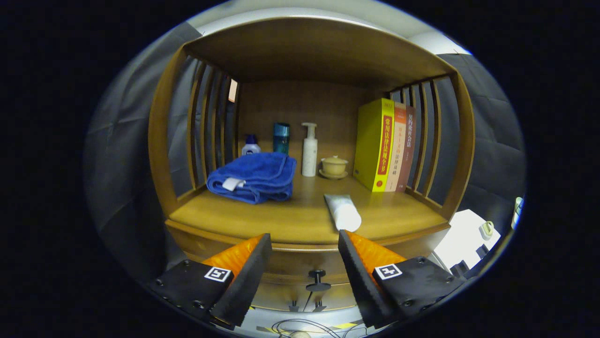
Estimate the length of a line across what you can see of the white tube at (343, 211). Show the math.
Actual span ~ 4.2 cm
Opposite edges: (330, 216), (356, 208)
Apparent span = sqrt((356 - 330)**2 + (216 - 208)**2) = 27 px
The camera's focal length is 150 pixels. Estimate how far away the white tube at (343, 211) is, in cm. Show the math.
Depth = focal length * actual span / apparent span = 150 * 4.2 / 27 = 23.3 cm
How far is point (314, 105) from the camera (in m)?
0.465
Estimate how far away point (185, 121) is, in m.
0.702
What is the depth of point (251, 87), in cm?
43.5
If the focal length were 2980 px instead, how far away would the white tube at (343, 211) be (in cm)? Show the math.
Depth = focal length * actual span / apparent span = 2980 * 4.2 / 27 = 463.6 cm
